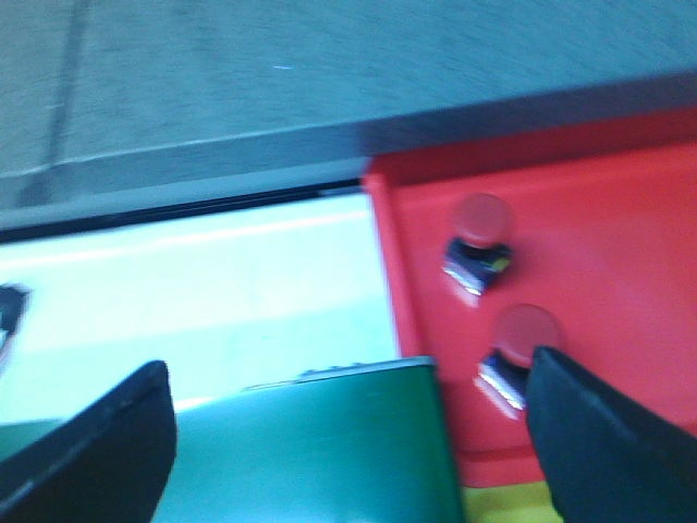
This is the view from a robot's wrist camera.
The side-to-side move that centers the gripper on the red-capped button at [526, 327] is 97 millimetres right.
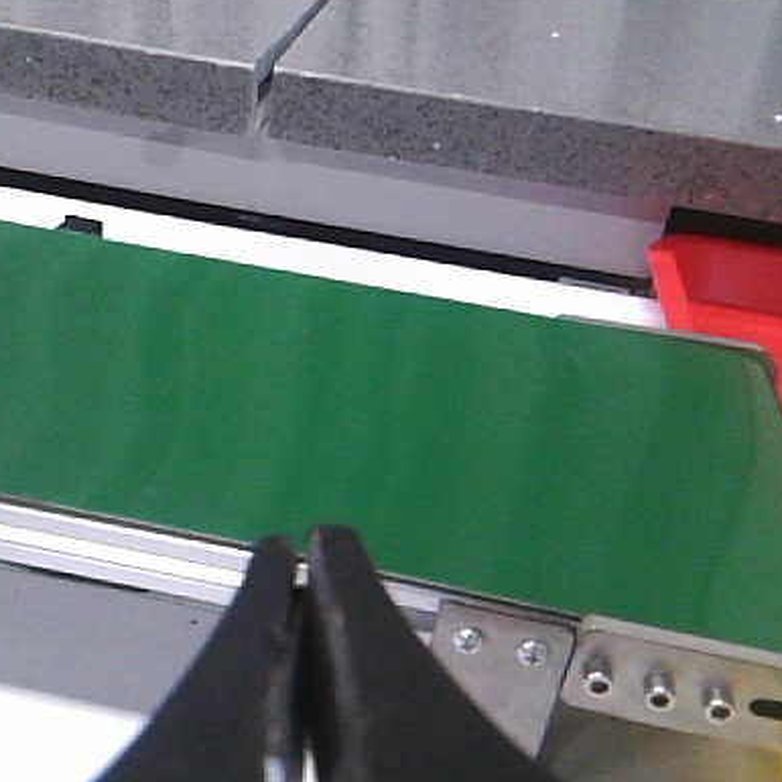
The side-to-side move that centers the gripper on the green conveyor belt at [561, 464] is 74 millimetres right.
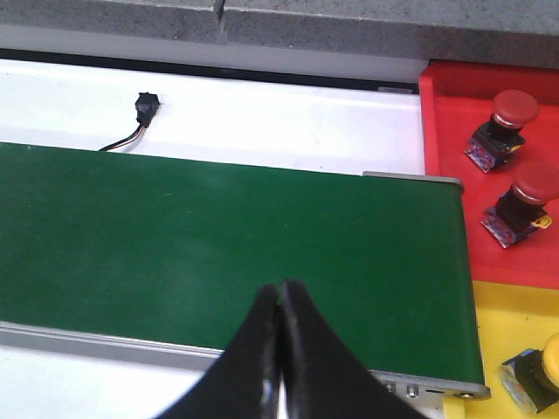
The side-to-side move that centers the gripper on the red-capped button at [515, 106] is 196 millimetres right.
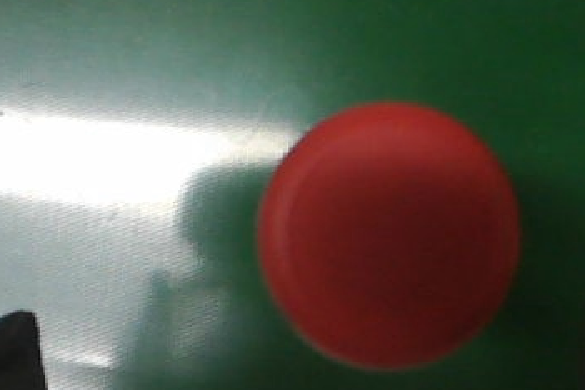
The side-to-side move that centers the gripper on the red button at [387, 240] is 10 millimetres right.
